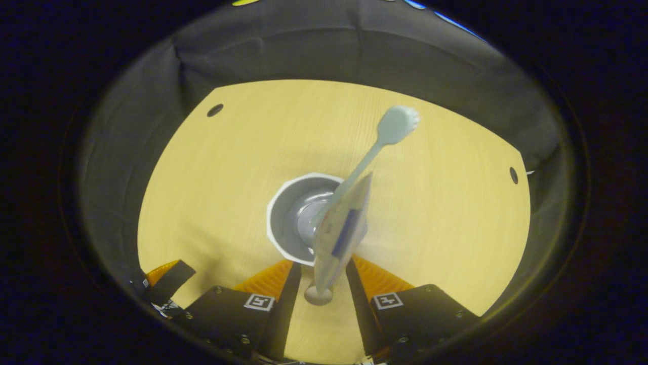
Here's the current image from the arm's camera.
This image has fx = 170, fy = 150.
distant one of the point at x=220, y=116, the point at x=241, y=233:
the point at x=220, y=116
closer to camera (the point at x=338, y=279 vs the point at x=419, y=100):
the point at x=338, y=279
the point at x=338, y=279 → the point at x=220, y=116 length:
17in
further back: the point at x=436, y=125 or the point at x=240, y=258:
the point at x=436, y=125
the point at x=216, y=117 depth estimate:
12in
